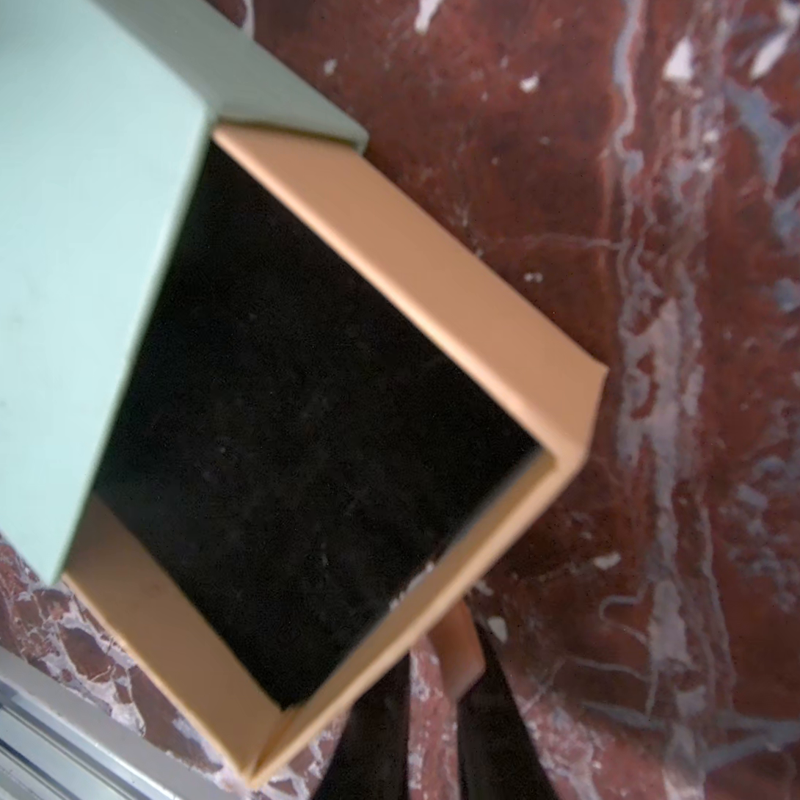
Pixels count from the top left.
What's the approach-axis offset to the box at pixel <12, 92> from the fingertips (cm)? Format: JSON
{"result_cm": 1.2}
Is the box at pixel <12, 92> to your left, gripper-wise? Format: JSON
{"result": true}
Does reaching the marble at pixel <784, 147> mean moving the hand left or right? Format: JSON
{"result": "right"}
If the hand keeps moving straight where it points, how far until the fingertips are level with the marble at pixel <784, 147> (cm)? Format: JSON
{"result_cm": 0.7}
